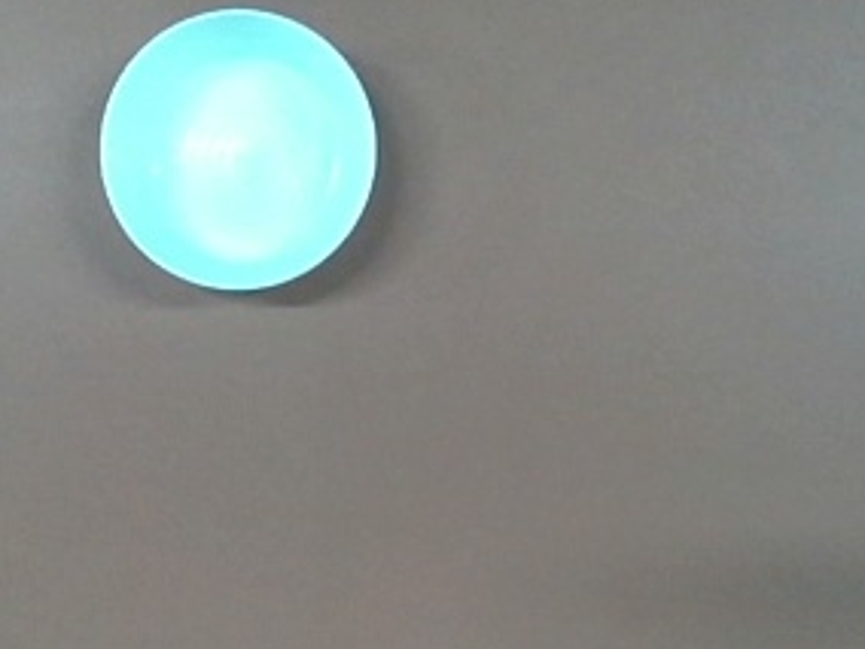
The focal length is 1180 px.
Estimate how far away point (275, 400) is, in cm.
56.2
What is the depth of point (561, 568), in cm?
56.4
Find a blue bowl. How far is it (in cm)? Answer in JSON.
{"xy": [239, 138], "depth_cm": 54.5}
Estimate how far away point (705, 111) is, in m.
0.54
